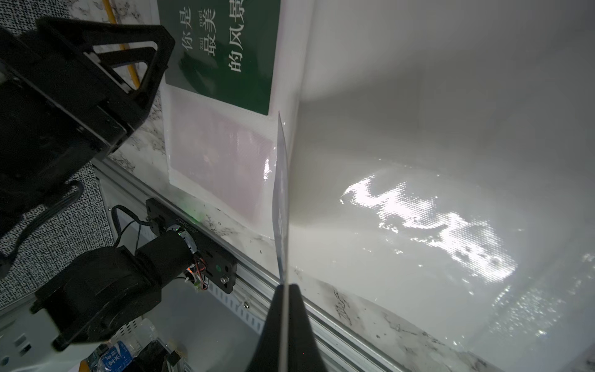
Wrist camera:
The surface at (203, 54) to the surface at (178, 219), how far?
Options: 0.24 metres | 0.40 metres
0.24 metres
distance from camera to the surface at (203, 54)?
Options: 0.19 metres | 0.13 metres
0.19 metres
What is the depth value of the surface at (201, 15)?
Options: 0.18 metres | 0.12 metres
0.18 metres
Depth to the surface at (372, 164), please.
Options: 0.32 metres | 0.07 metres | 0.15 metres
0.15 metres
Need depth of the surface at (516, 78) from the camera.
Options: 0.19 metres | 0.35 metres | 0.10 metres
0.10 metres
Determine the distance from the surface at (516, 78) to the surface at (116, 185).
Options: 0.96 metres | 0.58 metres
0.58 metres
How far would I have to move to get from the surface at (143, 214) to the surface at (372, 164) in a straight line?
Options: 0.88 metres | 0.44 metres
0.44 metres
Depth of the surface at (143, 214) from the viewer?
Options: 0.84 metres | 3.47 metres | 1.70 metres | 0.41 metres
0.41 metres
